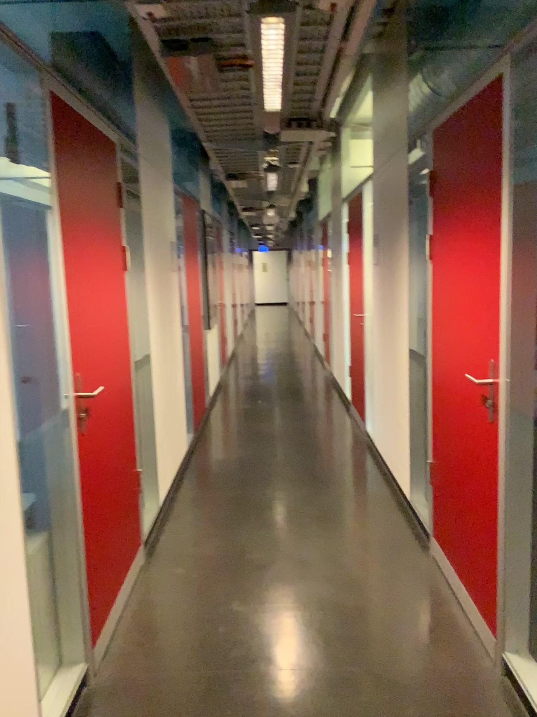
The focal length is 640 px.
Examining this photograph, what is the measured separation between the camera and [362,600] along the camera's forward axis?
2.88 meters

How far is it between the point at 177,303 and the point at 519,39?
130 inches

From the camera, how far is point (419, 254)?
10.7 feet

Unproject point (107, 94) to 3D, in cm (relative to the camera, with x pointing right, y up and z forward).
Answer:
(-87, 143, 345)

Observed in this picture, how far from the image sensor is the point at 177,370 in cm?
485

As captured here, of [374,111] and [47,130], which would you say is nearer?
[47,130]

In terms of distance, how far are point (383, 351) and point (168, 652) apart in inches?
92.0

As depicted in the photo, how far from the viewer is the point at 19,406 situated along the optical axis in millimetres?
2169

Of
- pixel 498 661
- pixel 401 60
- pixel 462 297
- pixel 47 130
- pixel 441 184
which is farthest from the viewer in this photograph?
pixel 401 60

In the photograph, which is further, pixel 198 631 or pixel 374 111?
pixel 374 111

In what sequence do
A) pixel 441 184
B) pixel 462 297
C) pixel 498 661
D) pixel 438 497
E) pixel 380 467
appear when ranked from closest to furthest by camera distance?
pixel 498 661 < pixel 462 297 < pixel 441 184 < pixel 438 497 < pixel 380 467

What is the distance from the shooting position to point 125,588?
2991mm

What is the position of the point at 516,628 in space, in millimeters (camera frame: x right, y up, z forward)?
(878, -951, 2291)

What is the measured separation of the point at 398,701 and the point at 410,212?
2.32m

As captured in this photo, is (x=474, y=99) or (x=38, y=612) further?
(x=474, y=99)

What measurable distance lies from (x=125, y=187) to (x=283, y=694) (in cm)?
245

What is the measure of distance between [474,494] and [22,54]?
228 cm

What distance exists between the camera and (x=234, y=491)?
437 cm

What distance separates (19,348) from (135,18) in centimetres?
122

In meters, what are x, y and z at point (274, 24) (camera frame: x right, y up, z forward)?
(0.02, 1.13, 2.17)

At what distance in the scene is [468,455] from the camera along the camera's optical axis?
2.65 metres

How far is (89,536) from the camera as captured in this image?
2.45 m

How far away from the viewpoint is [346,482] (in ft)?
14.5
